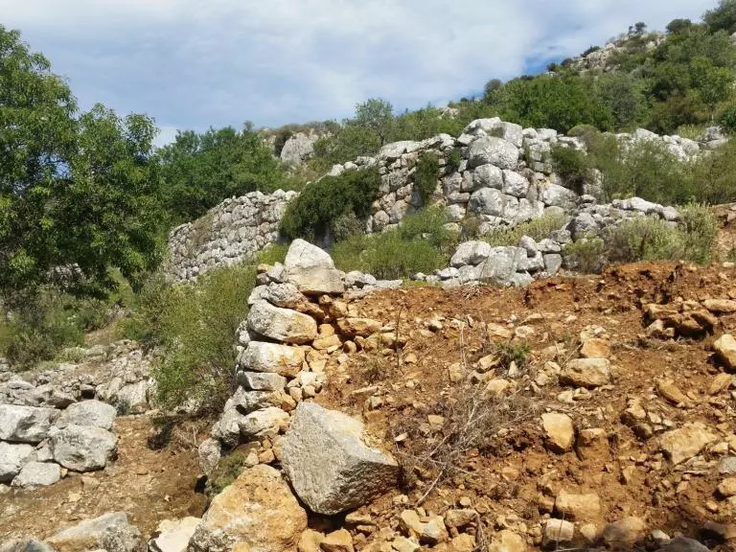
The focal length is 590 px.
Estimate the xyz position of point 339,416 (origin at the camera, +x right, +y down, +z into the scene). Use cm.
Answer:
(-21, 101, 422)

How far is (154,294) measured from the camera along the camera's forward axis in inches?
530

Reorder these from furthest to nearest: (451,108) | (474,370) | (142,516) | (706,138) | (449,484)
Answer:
(451,108)
(706,138)
(142,516)
(474,370)
(449,484)

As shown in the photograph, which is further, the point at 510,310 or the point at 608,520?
the point at 510,310

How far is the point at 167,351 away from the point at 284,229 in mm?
7721

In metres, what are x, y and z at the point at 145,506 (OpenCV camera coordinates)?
(-2.16, 2.24, 5.54)

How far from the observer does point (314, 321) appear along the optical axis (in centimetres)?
567

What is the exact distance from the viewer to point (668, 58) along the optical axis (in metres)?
33.2

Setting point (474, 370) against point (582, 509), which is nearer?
point (582, 509)

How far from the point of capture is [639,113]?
80.2 feet

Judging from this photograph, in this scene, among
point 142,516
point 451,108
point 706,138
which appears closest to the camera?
point 142,516

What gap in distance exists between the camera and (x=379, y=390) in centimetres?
468

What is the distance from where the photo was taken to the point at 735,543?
2811 mm

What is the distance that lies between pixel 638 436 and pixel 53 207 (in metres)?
9.61

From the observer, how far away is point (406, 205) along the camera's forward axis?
13.7 meters

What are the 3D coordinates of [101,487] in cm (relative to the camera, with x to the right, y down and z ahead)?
(-282, 224, 601)

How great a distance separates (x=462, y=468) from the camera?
3784 mm

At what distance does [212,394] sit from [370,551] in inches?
160

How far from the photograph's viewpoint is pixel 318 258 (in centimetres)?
594

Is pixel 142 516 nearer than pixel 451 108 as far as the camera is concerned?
Yes

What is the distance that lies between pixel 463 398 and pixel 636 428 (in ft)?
3.55

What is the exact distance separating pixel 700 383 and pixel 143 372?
8.69 meters

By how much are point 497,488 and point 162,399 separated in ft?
16.2
